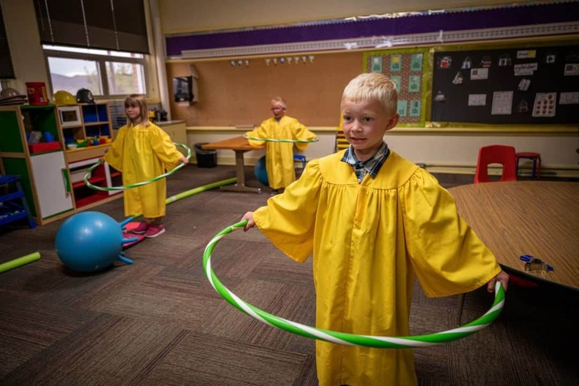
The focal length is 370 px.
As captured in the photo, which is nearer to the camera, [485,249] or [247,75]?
[485,249]

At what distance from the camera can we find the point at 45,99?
4625mm

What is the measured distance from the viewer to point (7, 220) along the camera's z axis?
4156 millimetres

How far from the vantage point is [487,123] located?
633 centimetres

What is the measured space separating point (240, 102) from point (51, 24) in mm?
3315

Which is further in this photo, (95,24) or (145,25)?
(145,25)

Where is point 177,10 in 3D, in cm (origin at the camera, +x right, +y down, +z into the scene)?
(-227, -368, 752)

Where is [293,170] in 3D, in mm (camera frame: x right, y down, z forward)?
(61, -345, 5633)

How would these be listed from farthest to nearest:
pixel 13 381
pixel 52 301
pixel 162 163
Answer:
pixel 162 163
pixel 52 301
pixel 13 381

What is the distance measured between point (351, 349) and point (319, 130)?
19.2 ft

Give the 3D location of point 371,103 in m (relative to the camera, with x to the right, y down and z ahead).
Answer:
(0.29, -0.31, 1.31)

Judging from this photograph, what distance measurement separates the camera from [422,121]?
6.62m

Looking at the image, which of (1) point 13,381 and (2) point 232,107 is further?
(2) point 232,107

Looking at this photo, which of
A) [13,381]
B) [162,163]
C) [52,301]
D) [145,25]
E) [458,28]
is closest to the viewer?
[13,381]

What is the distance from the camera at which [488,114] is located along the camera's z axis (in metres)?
6.30

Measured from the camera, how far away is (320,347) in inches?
64.8

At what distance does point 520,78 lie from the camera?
6020 mm

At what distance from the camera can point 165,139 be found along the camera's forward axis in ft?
12.6

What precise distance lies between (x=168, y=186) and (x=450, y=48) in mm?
5251

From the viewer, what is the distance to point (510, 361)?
82.7 inches

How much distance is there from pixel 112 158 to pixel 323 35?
444cm

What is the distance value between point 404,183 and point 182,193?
4.57m

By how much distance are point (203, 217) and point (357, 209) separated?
354 cm
